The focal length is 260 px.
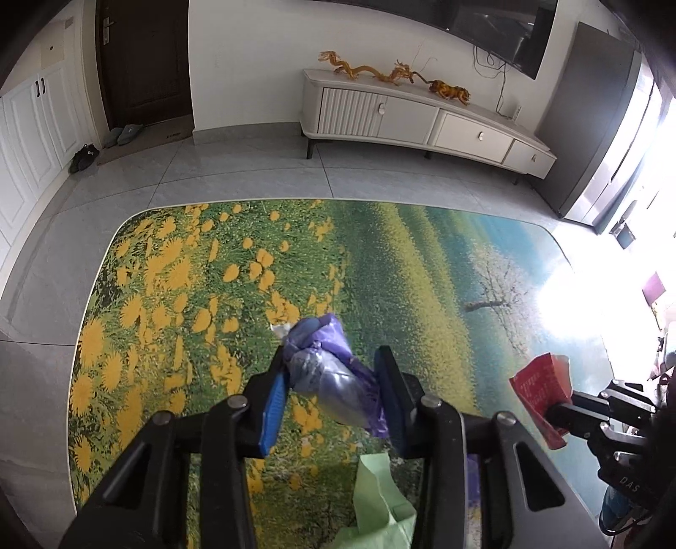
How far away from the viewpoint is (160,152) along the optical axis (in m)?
1.107

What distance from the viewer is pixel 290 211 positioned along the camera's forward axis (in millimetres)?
231

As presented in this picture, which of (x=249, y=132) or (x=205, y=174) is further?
(x=249, y=132)

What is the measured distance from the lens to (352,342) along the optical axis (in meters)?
0.169

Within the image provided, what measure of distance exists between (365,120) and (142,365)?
3.986 feet

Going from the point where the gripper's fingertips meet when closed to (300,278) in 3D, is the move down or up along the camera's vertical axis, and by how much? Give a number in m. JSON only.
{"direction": "up", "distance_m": 0.039}

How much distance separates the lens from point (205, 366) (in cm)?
14.5

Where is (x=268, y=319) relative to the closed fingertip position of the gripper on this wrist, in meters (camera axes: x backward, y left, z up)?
(-0.040, 0.044, 0.011)

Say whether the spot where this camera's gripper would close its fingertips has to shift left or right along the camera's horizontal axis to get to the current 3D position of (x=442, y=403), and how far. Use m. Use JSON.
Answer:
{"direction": "right", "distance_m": 0.036}

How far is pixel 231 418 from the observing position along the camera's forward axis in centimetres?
6.8

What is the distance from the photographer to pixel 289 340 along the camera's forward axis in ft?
0.359

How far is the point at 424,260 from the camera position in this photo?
0.219m

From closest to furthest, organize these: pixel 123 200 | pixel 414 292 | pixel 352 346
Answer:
pixel 352 346
pixel 414 292
pixel 123 200

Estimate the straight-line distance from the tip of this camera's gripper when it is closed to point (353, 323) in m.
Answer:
0.049

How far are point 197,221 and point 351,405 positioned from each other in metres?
0.207

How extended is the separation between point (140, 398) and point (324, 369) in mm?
134

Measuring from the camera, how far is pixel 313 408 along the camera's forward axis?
0.142m

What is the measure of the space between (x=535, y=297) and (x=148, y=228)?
0.403 metres

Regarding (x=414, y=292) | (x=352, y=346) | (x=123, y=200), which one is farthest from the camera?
(x=123, y=200)

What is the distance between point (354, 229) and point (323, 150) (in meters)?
1.157

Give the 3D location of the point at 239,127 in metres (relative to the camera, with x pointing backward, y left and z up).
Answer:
(-1.149, 0.515, 0.851)

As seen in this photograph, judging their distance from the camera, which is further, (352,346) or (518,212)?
(518,212)

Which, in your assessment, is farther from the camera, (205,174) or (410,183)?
(410,183)

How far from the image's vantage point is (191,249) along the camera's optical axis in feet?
0.635

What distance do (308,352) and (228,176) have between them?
3.694ft

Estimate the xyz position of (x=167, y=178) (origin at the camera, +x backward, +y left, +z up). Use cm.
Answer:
(-97.1, 79.7, 50.7)

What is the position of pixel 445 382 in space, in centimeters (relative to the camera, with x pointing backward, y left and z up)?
(-16.0, -7.7, -6.8)
